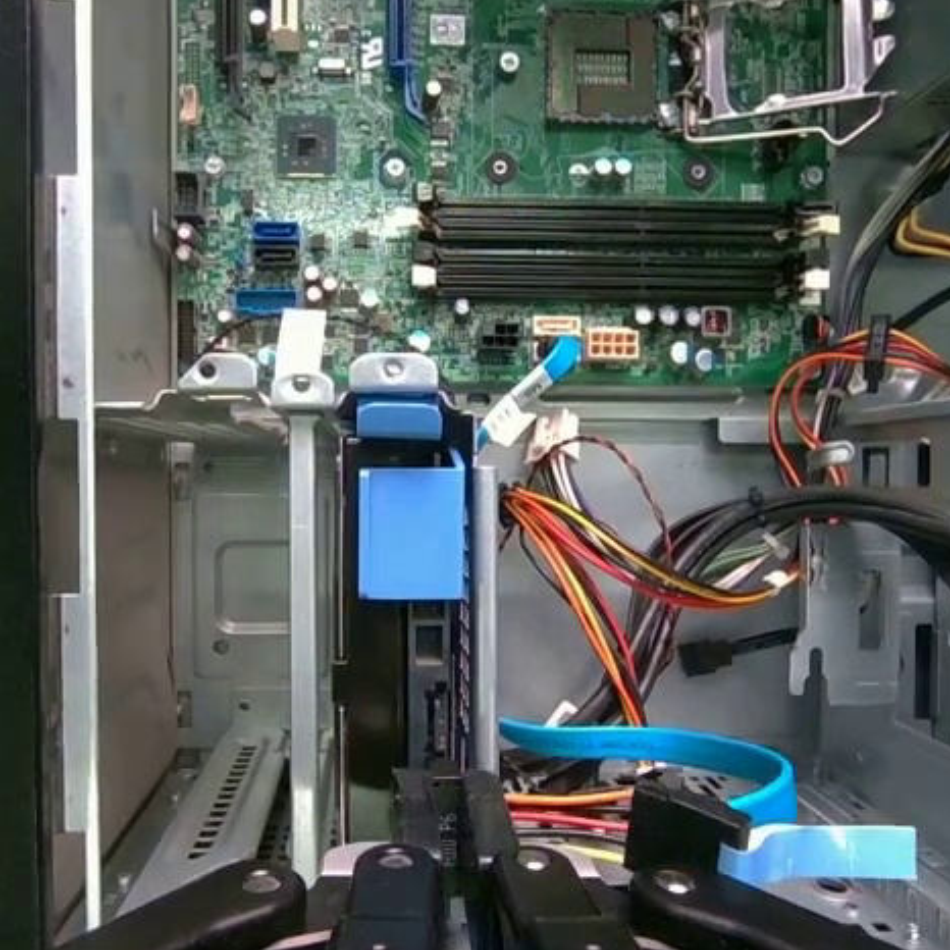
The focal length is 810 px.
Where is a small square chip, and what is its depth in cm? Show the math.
Location: (308, 137)
Opposite edges: (305, 115), (305, 176)
Apparent size = 176 - 115 = 61 px
Actual size ≈ 2.3 cm
Distance from the camera = focal length × actual size / apparent size = 810 × 2.3 / 61 = 30.5 cm
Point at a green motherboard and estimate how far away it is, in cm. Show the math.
Location: (520, 100)
Opposite edges: (175, 186), (824, 191)
Apparent size = √((824 - 175)² + (191 - 186)²) = 649 px
Actual size ≈ 24.4 cm
Distance from the camera = focal length × actual size / apparent size = 810 × 24.4 / 649 = 30.5 cm
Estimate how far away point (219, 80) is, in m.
0.295
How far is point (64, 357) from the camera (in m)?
0.148
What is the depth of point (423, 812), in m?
0.142
